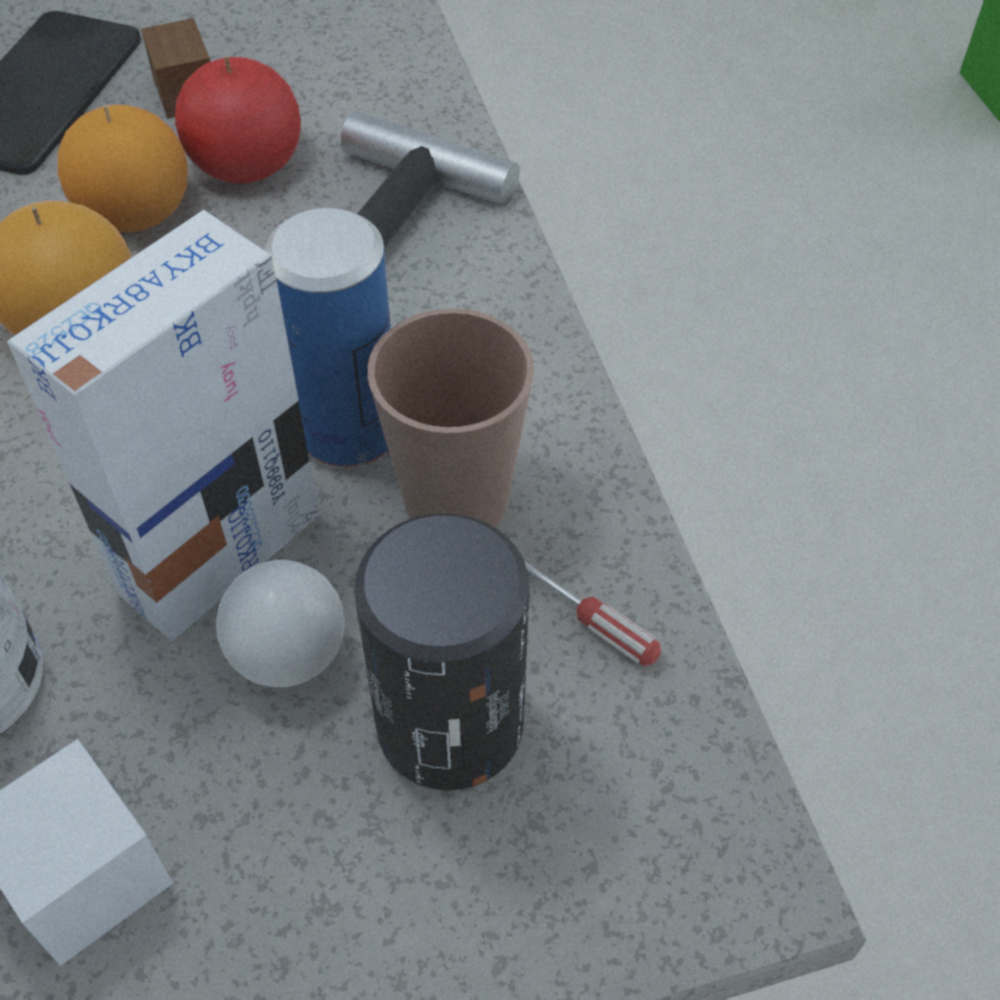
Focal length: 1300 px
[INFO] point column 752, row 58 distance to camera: 212.0 cm
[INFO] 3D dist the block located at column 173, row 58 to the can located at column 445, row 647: 51.2 cm
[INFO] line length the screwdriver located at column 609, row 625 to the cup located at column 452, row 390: 13.8 cm
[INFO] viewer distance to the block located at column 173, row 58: 81.6 cm
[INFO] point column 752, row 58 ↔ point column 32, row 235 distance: 169.4 cm
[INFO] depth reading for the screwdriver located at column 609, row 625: 60.2 cm
